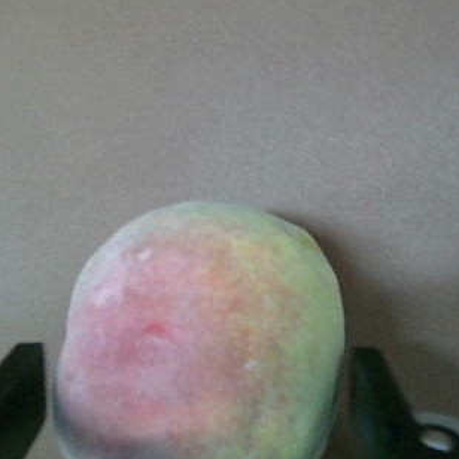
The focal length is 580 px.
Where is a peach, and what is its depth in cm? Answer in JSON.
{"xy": [198, 371], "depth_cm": 12.0}
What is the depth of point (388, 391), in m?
0.126
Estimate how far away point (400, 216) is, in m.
0.171
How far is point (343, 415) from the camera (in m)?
0.168
